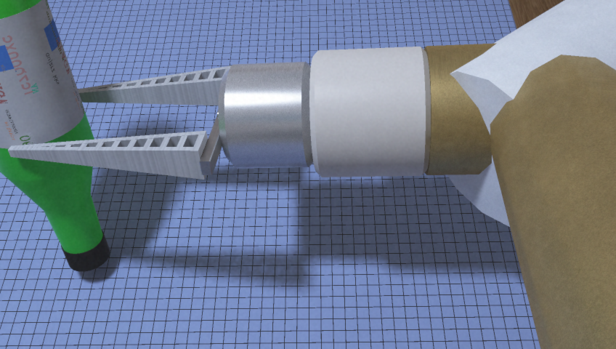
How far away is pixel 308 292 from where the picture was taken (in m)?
0.435

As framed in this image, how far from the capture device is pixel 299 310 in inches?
16.83

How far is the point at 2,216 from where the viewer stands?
19.04 inches

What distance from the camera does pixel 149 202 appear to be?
486 mm

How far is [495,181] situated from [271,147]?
125 mm

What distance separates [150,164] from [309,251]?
164mm

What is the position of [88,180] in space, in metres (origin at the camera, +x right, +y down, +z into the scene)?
(-0.144, 0.004, 0.398)

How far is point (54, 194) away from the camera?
1.247ft

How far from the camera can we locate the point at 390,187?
0.485 metres

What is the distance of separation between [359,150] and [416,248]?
0.154m

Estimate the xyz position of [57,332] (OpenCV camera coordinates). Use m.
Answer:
(-0.177, 0.111, 0.425)

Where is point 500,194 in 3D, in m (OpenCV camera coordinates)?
(0.106, 0.011, 0.333)

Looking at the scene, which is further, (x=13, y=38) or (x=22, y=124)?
(x=22, y=124)

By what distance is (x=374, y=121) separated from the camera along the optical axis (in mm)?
317

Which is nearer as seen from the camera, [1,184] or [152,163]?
[152,163]

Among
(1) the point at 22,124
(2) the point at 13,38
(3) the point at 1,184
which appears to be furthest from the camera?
(3) the point at 1,184

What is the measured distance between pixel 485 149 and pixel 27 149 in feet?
0.835

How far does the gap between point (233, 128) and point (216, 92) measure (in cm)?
6.4

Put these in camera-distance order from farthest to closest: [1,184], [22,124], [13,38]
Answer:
[1,184]
[22,124]
[13,38]

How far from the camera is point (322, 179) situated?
0.492 m

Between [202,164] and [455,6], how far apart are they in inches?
15.36

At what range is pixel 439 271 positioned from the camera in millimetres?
440
